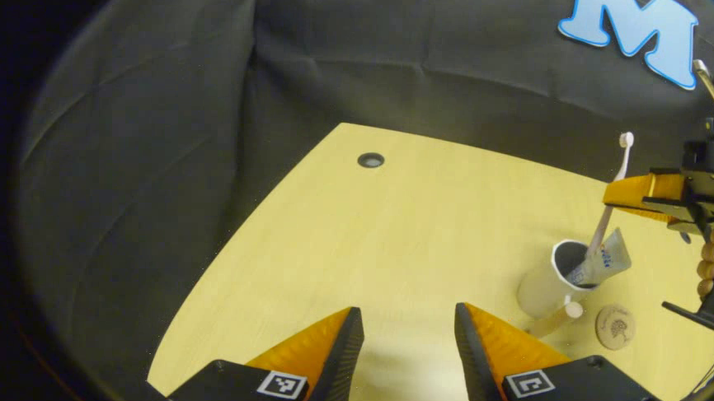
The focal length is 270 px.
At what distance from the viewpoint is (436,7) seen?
0.453m

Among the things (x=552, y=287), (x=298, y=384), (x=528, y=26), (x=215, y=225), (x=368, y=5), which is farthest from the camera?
(x=215, y=225)

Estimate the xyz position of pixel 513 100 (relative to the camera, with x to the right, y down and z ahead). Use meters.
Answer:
(0.361, -0.277, 0.497)

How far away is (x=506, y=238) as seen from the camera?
14.40 inches

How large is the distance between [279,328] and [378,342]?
0.397ft

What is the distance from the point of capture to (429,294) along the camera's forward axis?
30.7cm

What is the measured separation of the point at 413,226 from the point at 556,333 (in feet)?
0.947

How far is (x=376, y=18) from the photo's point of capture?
535 mm

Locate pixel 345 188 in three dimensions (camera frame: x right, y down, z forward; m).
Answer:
(-0.023, -0.026, 0.490)

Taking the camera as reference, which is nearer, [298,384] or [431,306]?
[298,384]

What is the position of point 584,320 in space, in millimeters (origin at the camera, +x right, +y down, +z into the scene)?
(316, 205, 229)

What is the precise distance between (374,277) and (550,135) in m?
0.557

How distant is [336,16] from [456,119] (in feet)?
1.608

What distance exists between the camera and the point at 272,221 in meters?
0.430

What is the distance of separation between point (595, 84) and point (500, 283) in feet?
1.895

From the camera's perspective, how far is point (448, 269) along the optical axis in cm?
33.3

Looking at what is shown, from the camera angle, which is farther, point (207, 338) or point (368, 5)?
point (368, 5)

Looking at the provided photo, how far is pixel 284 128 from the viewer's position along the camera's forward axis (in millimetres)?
874

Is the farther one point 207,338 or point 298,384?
point 207,338

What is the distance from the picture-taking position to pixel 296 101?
0.794m

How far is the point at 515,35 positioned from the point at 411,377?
753mm

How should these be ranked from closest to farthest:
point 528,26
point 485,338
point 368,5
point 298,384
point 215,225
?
1. point 298,384
2. point 485,338
3. point 528,26
4. point 368,5
5. point 215,225

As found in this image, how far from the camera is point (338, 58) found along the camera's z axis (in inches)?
25.58
